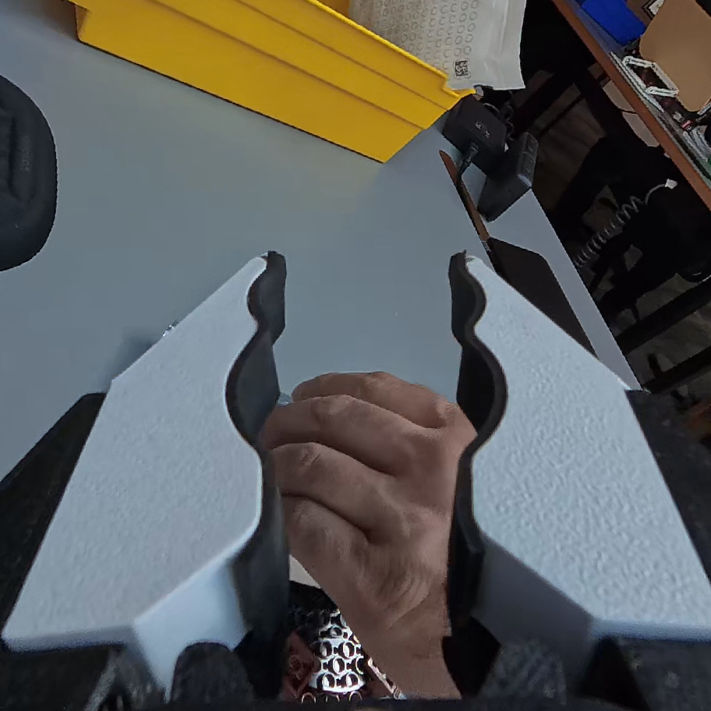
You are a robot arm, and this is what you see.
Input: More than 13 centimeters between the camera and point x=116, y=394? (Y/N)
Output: N
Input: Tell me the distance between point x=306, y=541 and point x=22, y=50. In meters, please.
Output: about 0.330 meters
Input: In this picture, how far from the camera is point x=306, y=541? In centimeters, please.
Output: about 19.7 centimeters
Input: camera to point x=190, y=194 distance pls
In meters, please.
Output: about 0.378 meters
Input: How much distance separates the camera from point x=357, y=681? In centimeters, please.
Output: about 26.2 centimeters
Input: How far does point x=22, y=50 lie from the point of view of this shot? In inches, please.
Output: about 13.9 inches
